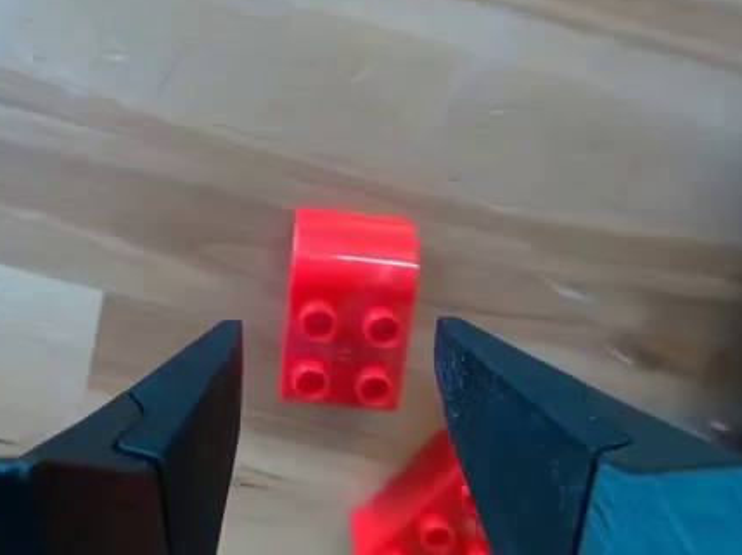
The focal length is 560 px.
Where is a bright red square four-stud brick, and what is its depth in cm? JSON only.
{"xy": [353, 331], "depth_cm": 14.3}
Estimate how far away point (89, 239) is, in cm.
15.9
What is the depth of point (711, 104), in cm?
15.2
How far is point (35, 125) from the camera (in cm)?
15.2
